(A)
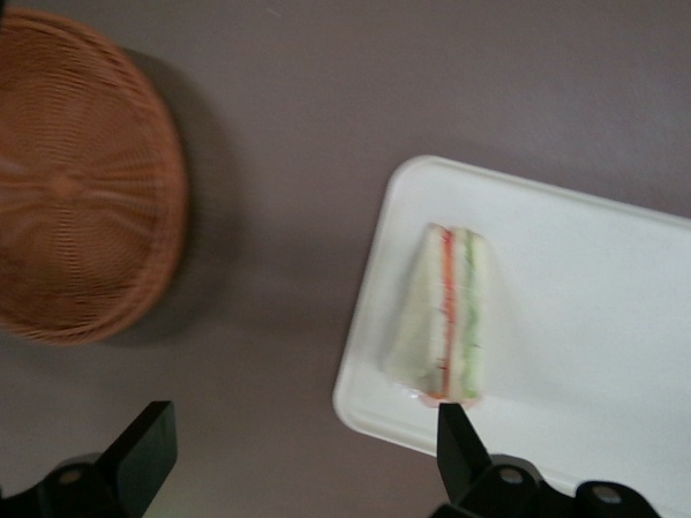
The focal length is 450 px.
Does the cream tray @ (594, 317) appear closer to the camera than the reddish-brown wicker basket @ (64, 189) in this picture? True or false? True.
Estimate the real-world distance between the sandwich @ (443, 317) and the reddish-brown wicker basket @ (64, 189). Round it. 38 centimeters.
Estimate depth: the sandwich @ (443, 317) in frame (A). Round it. 40 centimeters.
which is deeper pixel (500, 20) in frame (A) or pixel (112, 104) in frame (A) Pixel (112, 104) in frame (A).
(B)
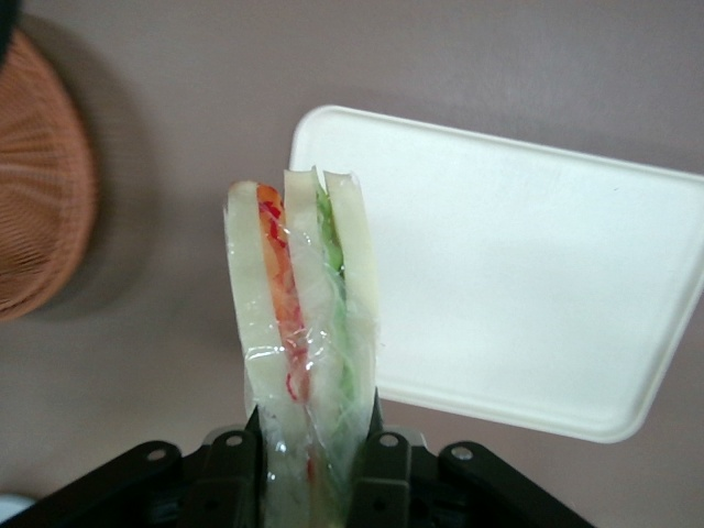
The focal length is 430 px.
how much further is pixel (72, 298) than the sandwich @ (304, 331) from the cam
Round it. 31 centimeters.
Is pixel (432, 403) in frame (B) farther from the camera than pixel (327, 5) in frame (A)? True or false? True.
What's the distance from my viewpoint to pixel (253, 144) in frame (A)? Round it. 41 centimeters.
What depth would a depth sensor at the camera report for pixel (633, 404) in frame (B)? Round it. 42 centimeters.
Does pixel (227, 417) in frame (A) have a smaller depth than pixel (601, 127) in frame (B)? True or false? False.
